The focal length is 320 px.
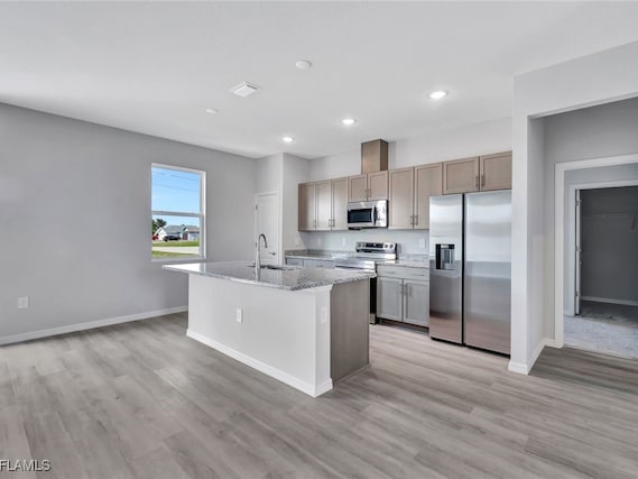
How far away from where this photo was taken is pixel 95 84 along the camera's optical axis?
322cm

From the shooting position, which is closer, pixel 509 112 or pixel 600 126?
pixel 600 126

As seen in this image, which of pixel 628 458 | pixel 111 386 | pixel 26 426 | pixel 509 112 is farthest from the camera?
pixel 509 112

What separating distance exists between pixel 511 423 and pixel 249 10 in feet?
10.6

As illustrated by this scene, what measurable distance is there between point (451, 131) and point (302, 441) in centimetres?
419

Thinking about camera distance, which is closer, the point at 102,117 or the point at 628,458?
the point at 628,458

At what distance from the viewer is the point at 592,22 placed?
212 centimetres

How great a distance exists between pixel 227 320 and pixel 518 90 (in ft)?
11.8

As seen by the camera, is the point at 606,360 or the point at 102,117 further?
the point at 102,117

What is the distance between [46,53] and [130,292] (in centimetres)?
310

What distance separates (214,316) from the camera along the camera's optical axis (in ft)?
11.8

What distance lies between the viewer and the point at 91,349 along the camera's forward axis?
11.8 feet

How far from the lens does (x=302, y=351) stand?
262cm

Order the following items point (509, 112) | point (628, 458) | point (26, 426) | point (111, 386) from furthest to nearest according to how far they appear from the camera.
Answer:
point (509, 112), point (111, 386), point (26, 426), point (628, 458)

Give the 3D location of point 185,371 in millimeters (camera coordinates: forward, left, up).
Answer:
(2974, 1212, -1209)

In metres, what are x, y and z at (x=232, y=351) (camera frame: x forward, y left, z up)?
(3.32, 0.88, -1.15)

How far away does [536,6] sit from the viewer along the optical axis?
1976 millimetres

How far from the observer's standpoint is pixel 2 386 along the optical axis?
274 cm

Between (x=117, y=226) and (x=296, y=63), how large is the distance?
3469mm

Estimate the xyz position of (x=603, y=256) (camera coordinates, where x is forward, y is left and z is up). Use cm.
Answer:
(586, -543, -32)

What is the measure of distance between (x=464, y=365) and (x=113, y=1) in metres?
3.97

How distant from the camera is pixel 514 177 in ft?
9.49

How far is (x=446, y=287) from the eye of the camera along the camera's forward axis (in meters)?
3.66
